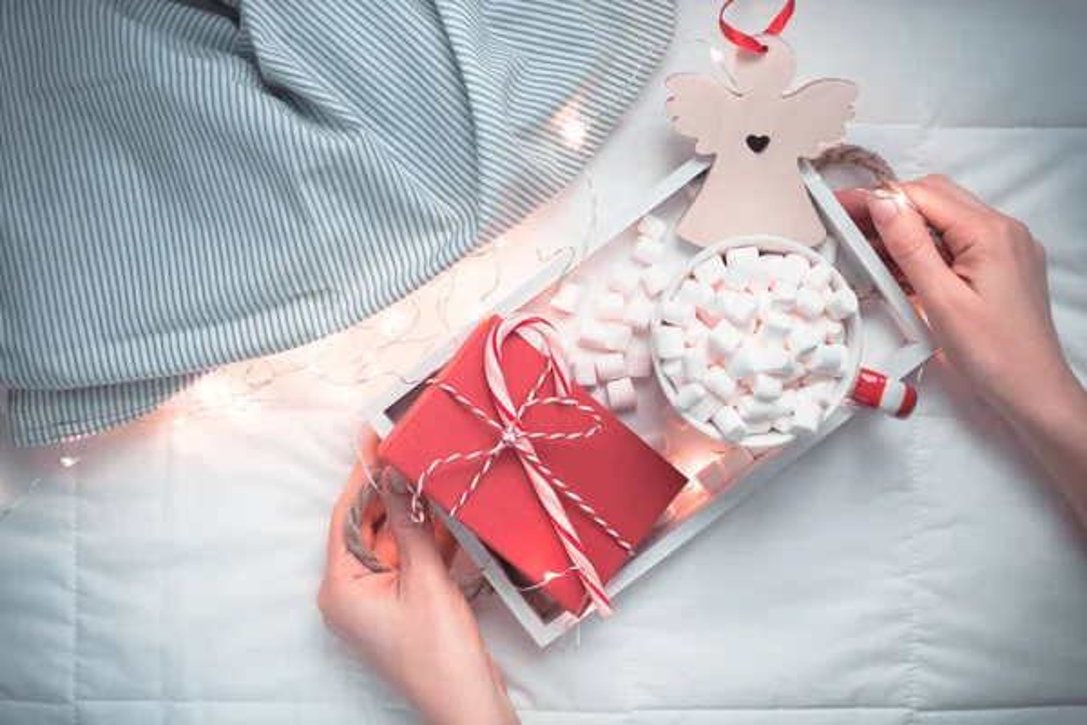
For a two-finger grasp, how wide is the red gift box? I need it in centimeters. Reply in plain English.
Approximately 8.7 centimeters.
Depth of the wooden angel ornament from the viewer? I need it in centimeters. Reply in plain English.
Roughly 74.4 centimeters.
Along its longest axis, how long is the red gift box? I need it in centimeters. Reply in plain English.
About 12.6 centimeters.
